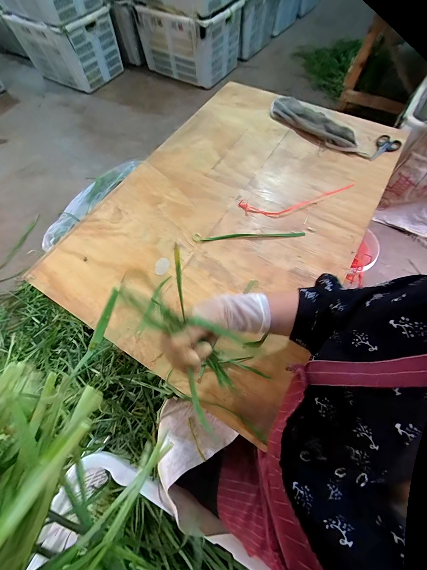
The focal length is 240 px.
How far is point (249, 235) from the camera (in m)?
0.55
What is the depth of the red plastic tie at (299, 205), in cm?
59.5
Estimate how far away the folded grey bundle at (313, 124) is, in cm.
72.3
